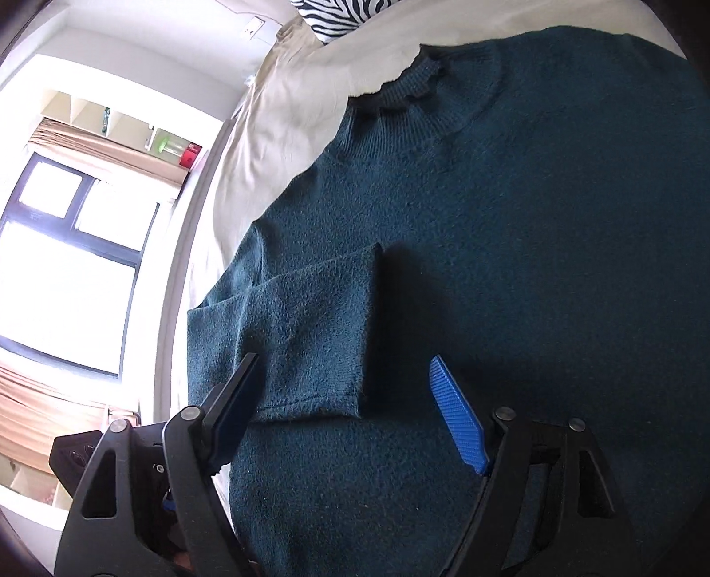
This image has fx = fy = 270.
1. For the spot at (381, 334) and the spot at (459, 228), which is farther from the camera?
The spot at (381, 334).
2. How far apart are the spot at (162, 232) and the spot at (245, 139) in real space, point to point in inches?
Approximately 80.7 inches.
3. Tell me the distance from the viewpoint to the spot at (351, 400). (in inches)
Approximately 4.8 inches.
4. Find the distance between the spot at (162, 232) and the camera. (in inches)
Approximately 77.4 inches.
